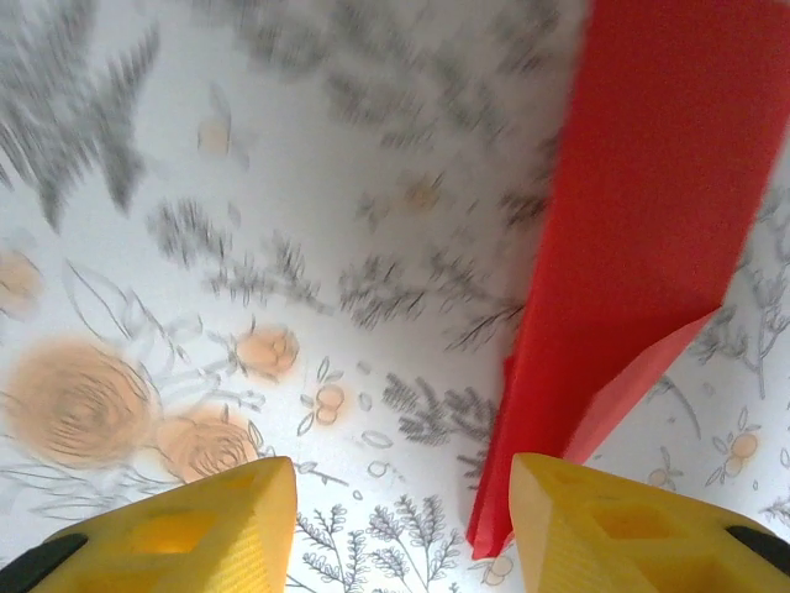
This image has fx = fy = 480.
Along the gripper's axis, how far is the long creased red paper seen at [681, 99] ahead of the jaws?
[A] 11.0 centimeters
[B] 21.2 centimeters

A

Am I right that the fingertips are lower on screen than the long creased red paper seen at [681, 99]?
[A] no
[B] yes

B

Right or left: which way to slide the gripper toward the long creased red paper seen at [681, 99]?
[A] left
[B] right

B

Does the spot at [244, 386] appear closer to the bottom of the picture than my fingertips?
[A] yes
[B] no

B

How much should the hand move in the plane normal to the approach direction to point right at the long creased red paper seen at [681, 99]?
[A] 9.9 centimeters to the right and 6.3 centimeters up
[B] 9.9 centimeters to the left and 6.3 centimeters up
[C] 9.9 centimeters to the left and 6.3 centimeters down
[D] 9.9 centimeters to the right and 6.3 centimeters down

A

